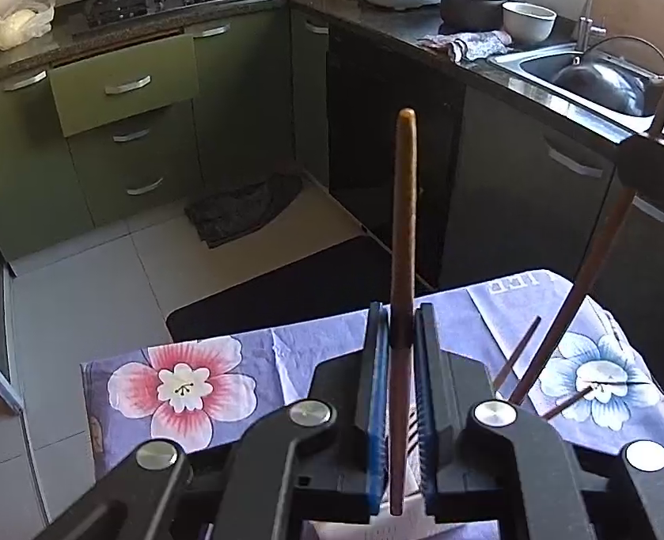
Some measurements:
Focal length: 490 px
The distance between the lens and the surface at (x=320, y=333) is 0.6 m.
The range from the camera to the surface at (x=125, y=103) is 1.4 m.
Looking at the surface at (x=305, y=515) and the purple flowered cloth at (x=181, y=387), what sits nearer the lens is the surface at (x=305, y=515).
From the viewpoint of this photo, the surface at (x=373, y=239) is 1.7 m away.
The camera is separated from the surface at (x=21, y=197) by 1.4 m.
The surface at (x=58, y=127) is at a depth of 1.4 m.
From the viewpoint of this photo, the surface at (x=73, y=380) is 1.3 m away.
